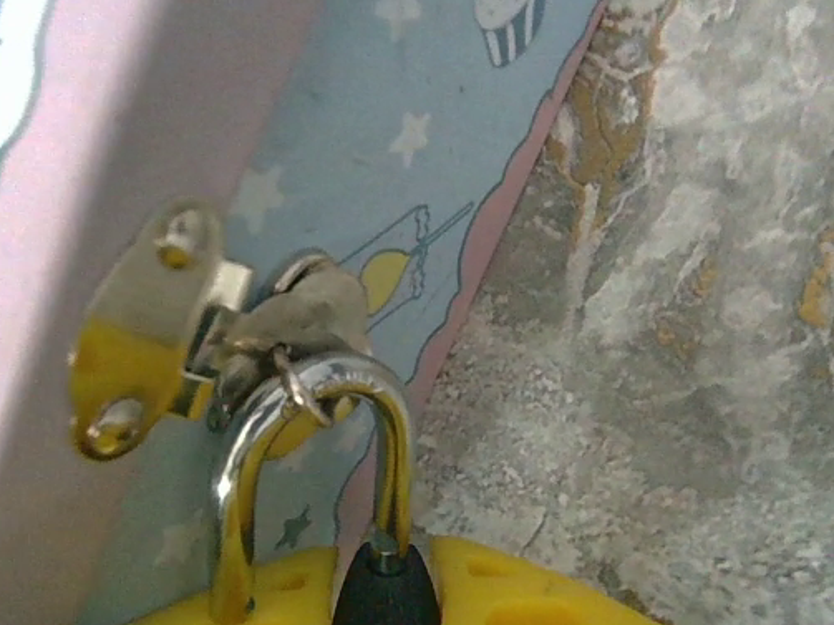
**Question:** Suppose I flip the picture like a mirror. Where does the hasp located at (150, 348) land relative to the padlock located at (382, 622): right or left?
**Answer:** right

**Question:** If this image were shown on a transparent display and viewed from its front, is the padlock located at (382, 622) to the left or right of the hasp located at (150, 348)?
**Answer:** right

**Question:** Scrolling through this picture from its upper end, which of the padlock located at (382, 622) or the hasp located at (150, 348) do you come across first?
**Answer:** the hasp

